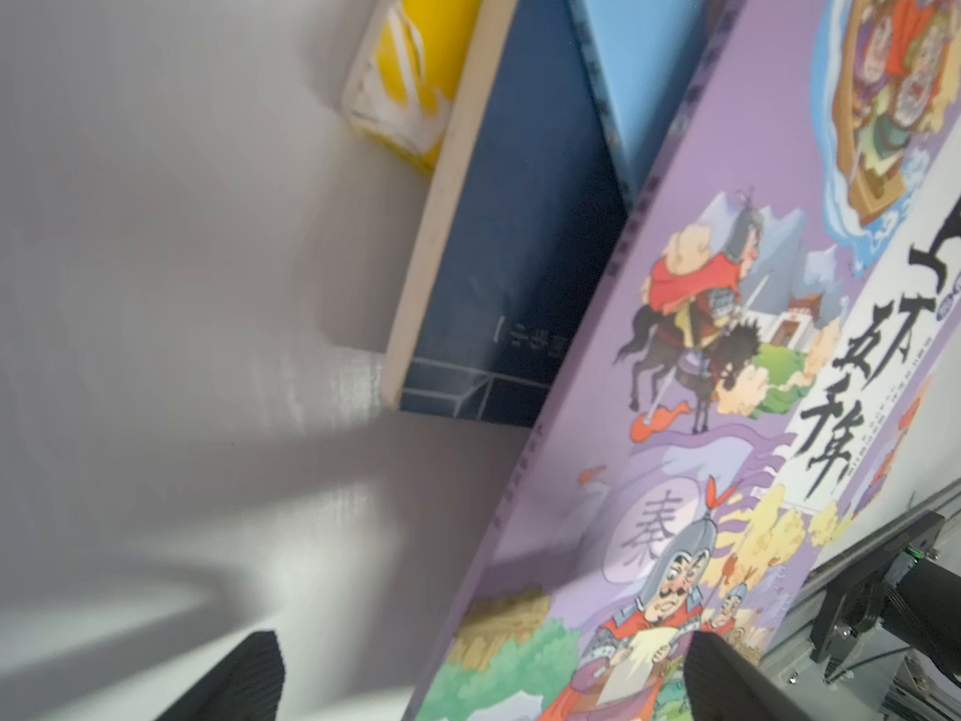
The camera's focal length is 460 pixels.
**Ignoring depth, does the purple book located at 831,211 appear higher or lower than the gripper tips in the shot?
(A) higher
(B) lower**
(A) higher

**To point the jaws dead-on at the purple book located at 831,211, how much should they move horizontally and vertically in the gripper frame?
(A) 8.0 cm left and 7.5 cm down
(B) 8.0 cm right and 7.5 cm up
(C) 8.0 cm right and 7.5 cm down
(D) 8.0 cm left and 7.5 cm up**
(B) 8.0 cm right and 7.5 cm up

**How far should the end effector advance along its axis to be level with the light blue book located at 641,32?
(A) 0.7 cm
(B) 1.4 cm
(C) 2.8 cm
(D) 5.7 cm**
(C) 2.8 cm

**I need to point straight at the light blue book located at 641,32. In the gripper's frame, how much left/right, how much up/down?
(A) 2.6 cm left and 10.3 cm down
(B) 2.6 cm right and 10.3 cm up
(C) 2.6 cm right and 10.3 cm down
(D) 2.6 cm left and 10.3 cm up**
(B) 2.6 cm right and 10.3 cm up

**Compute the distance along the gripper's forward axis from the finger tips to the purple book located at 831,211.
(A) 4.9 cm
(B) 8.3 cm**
(A) 4.9 cm

